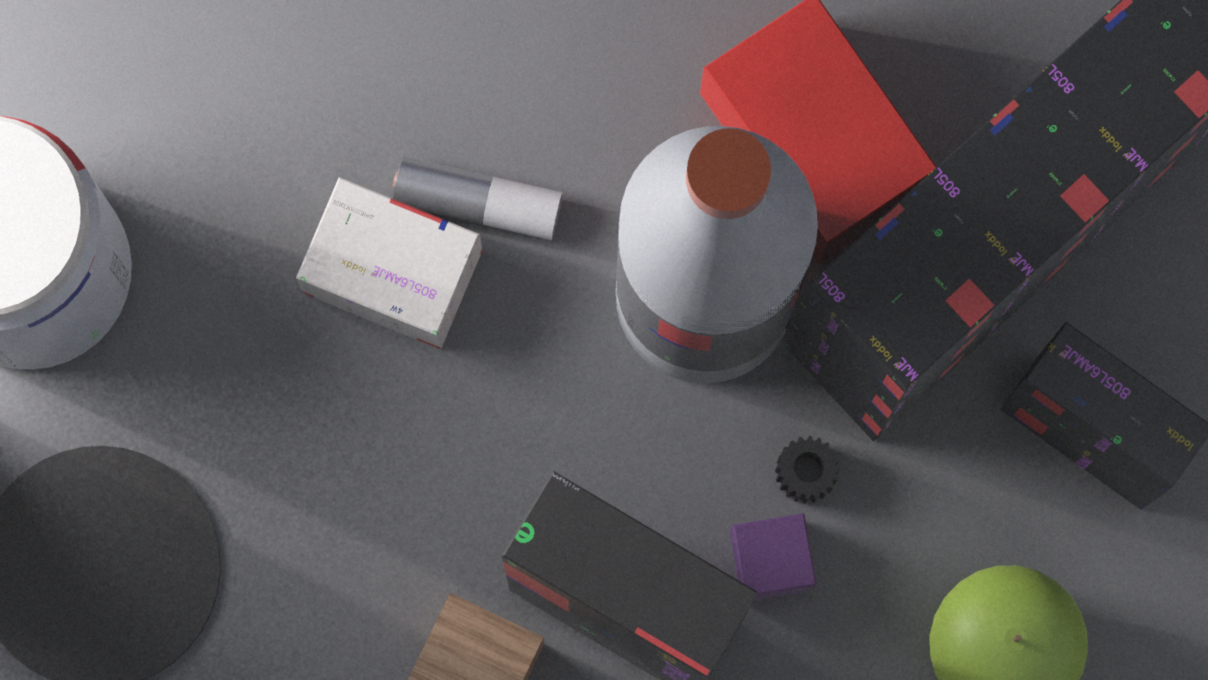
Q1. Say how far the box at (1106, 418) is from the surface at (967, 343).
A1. 0.2 feet

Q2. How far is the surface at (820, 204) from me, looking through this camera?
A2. 5.7 feet

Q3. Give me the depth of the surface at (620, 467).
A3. 5.8 feet

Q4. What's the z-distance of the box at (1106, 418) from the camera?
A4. 5.5 feet

